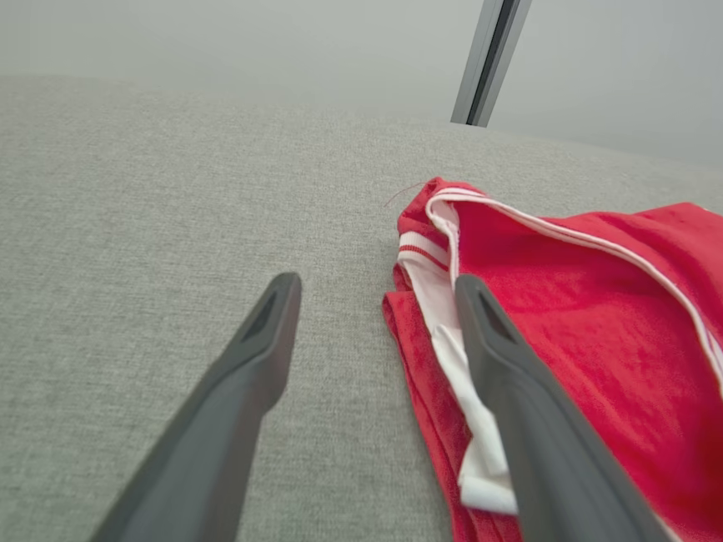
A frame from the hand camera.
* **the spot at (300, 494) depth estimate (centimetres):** 13.3
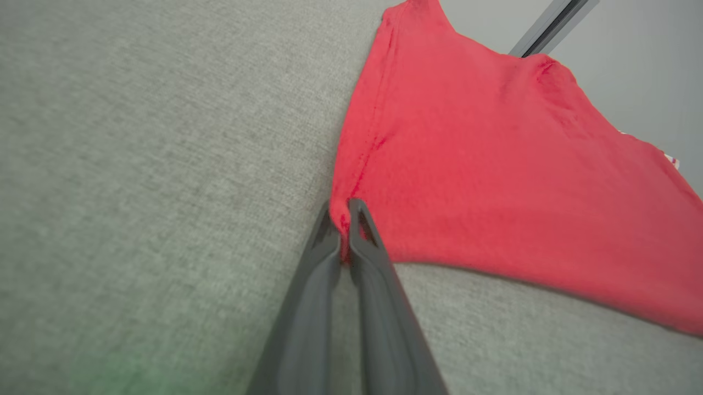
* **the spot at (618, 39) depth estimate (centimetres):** 50.1
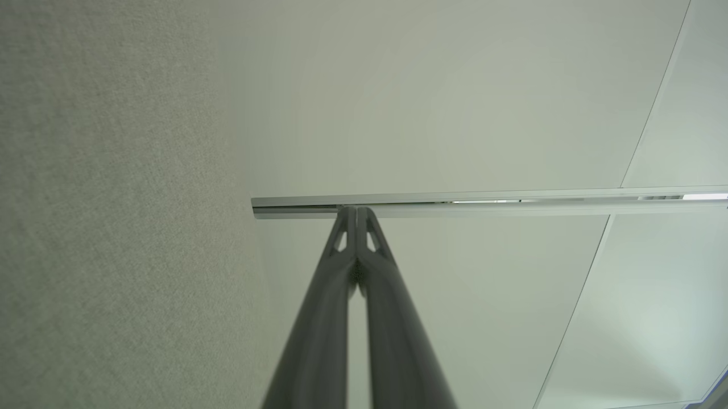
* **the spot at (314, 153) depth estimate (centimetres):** 68.8
